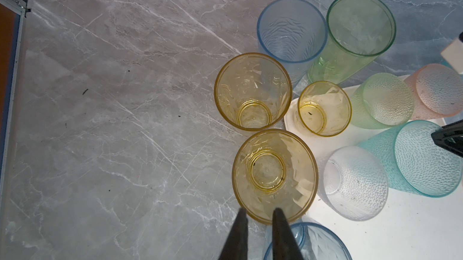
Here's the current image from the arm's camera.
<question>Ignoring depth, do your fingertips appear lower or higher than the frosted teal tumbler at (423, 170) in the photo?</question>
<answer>Lower.</answer>
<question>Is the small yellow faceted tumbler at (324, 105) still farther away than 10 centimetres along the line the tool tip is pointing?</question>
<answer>Yes.</answer>
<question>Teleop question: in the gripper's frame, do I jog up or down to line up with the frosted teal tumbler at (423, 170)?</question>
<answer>down</answer>
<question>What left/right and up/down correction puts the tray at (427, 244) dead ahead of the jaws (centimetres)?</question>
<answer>right: 25.6 / down: 22.4</answer>
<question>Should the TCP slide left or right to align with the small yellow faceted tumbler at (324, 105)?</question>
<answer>right</answer>
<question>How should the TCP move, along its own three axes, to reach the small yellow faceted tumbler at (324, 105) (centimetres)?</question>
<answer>right: 11.1 / down: 6.2 / forward: 24.0</answer>
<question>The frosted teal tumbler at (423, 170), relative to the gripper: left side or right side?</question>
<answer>right</answer>
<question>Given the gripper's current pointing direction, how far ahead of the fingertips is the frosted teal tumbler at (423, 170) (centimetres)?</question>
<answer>10.3</answer>
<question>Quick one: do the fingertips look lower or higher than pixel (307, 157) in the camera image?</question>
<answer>Lower.</answer>
